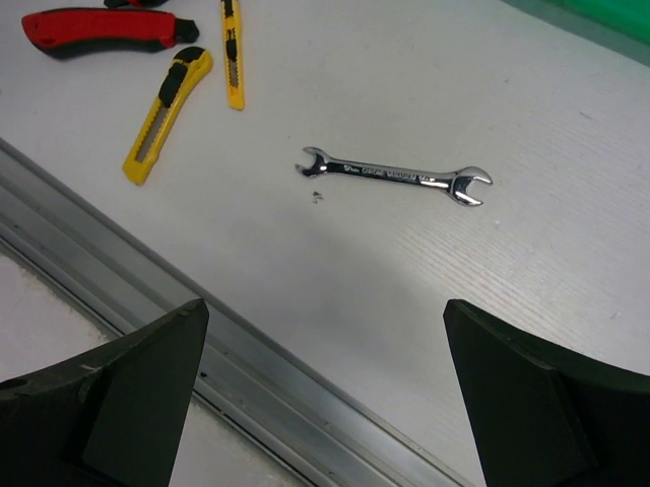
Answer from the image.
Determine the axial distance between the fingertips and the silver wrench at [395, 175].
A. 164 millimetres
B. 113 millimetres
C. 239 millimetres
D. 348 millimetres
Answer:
A
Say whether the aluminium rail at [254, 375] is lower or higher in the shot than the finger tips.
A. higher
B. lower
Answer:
B
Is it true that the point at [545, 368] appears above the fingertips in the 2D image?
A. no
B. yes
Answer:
A
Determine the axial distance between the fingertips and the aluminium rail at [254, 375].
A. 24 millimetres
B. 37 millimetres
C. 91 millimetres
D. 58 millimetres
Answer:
D
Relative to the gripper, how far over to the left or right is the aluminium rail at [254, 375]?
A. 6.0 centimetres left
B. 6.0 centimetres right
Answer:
A
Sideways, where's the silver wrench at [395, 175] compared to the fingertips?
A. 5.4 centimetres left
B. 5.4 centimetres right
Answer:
B
